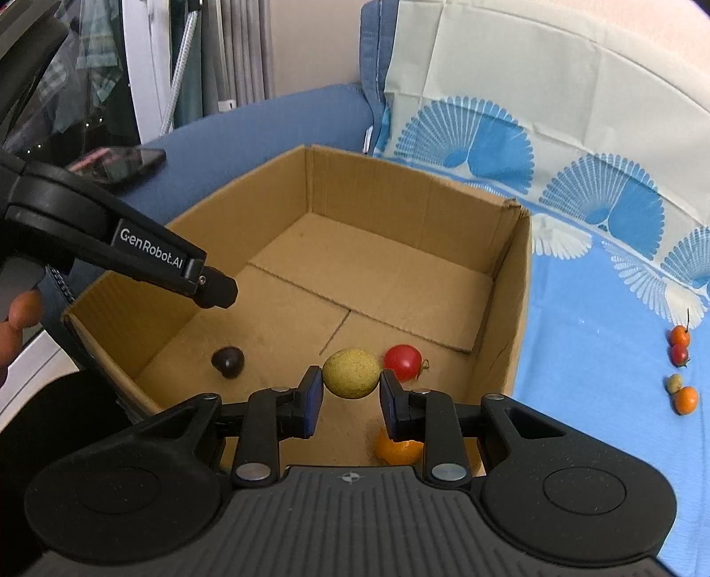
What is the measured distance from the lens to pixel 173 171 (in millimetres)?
297

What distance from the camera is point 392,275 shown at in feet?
1.202

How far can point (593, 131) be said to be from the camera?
40.7cm

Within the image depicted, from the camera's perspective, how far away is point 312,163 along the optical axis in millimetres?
393

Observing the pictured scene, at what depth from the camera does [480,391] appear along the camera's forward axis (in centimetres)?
21.1

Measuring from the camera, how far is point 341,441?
23.3 cm

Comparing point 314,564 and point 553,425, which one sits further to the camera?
point 553,425

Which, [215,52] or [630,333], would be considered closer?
[630,333]

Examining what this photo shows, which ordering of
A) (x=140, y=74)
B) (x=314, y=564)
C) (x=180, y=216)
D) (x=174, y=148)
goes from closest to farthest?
(x=314, y=564) < (x=180, y=216) < (x=174, y=148) < (x=140, y=74)

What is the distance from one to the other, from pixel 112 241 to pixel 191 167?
0.279 m

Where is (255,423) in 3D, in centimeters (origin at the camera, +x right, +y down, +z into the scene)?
(-2.4, 3.1, 7.7)

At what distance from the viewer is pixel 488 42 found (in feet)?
1.389

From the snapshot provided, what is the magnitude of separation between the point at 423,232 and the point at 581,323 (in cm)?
24.1

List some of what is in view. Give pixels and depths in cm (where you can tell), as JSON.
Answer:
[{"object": "blue cloth", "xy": [586, 355], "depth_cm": 32.0}, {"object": "yellow-green fruit", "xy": [350, 373], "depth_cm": 13.4}, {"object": "red tomato", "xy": [402, 363], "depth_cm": 26.2}, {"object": "orange fruit", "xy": [397, 448]}]

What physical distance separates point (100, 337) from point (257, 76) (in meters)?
0.920

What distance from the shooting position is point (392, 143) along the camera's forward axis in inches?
23.38

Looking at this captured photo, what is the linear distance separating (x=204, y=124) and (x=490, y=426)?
0.470 metres

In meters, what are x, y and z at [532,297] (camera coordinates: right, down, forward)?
(0.234, -0.001, 0.387)
